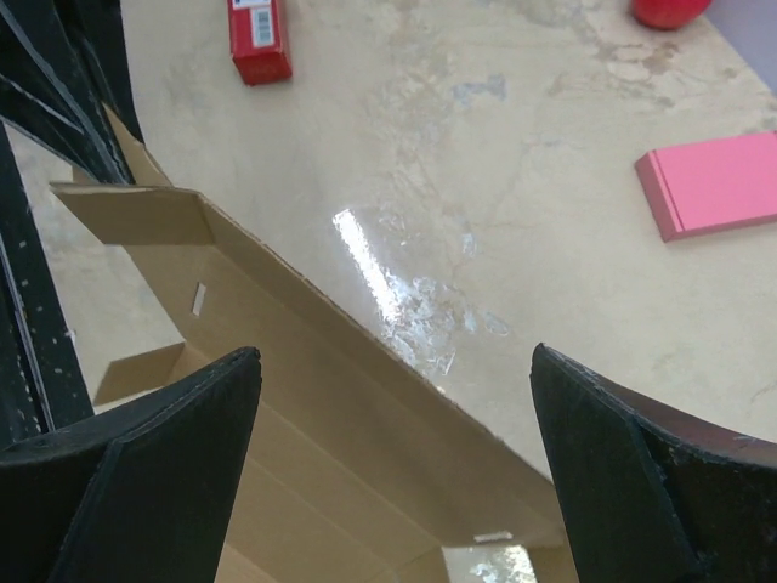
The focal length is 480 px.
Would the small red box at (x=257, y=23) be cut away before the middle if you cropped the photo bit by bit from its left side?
yes

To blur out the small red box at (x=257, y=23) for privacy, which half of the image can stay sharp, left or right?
right

